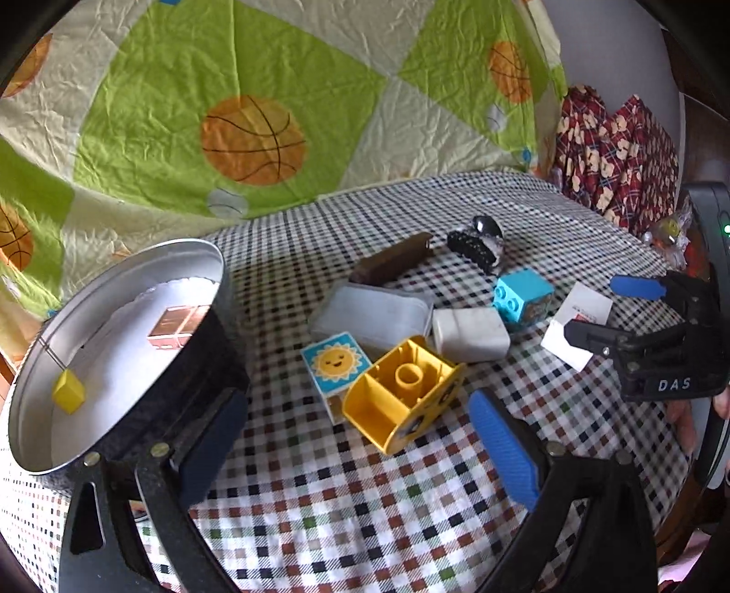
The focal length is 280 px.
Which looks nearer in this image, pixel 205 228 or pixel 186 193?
pixel 186 193

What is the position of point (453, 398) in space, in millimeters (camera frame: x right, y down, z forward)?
(58, 52, 153)

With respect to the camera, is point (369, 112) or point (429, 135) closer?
point (369, 112)

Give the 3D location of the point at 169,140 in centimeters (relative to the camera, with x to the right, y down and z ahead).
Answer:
(-26.9, -24.6, 27.6)

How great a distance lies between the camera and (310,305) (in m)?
0.24

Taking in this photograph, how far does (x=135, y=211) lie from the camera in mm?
323

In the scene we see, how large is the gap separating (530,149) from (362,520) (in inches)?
28.70

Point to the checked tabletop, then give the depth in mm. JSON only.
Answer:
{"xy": [365, 511], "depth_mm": 112}

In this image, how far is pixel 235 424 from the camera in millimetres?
91

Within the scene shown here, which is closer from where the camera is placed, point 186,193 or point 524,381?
point 524,381

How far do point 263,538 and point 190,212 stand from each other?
452mm

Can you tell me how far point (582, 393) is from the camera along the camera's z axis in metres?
0.14

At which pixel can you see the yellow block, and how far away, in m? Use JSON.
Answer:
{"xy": [402, 392], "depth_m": 0.125}

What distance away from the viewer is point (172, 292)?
0.873 ft

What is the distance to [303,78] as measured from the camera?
298 millimetres

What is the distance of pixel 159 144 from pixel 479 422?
0.47 m

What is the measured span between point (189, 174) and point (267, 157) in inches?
4.90

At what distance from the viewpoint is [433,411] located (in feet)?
0.44

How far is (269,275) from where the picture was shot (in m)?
0.29

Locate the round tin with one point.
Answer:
(114,347)
